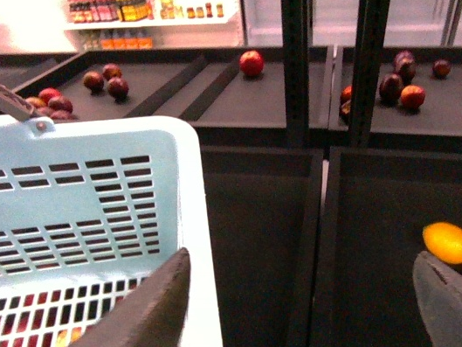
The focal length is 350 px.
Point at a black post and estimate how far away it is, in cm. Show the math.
Pixel: (367, 74)
Opposite edges: (355, 56), (381, 59)
Apparent size = sqrt((381 - 355)^2 + (59 - 56)^2) = 26 px
Actual size: about 5.6 cm
Distance = focal length * actual size / apparent size = 350 * 5.6 / 26 = 75.4 cm
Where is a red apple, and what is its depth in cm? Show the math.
Pixel: (251, 62)
Opposite edges: (251, 51), (251, 76)
Apparent size = 76 - 51 = 25 px
Actual size: about 10.0 cm
Distance = focal length * actual size / apparent size = 350 * 10.0 / 25 = 140.0 cm
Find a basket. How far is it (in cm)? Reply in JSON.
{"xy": [99, 199], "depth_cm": 34.7}
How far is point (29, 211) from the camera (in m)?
0.336
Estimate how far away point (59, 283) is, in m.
0.399
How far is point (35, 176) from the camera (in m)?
0.310
